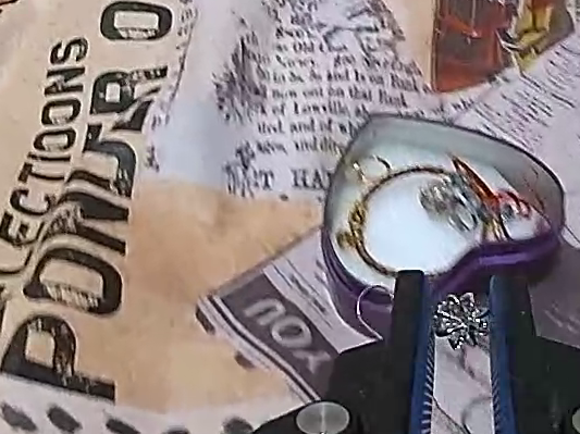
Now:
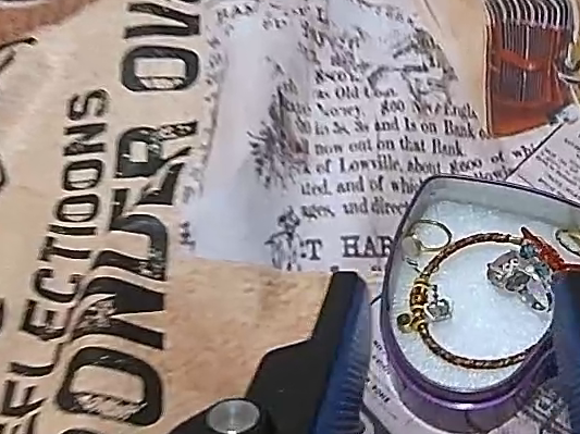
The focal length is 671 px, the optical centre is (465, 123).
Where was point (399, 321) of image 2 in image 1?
[339, 238]
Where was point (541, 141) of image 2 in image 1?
[479, 96]
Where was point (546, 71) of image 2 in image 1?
[490, 38]
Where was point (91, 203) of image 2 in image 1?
[67, 136]
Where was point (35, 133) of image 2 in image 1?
[19, 75]
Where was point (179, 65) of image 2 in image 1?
[153, 19]
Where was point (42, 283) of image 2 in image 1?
[19, 200]
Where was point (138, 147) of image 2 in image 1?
[112, 88]
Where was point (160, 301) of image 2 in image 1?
[124, 214]
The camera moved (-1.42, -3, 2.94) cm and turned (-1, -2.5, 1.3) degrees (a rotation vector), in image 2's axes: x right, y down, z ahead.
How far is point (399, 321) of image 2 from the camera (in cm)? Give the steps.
In image 1: (339, 238)
Lens distortion: too large to triangulate
Depth ≈ 23.4 cm
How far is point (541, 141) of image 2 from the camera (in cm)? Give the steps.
In image 1: (479, 96)
Lens distortion: small
Corrected for the turn = (479, 96) rotated by (1, 2.5, -1.3) degrees = (508, 84)
Parallax in y = 84 − 141 = -57 px
Pixels from centre = 84 − 123 = -39 px
Depth = (focal length × move down − pixels from centre × move ahead) / parallax = (671 × (-3) − (-39) × 2.94) / (-57) = (-2013 − (-114.66)) / (-57) = -1898.34 / (-57) = 33.3 cm
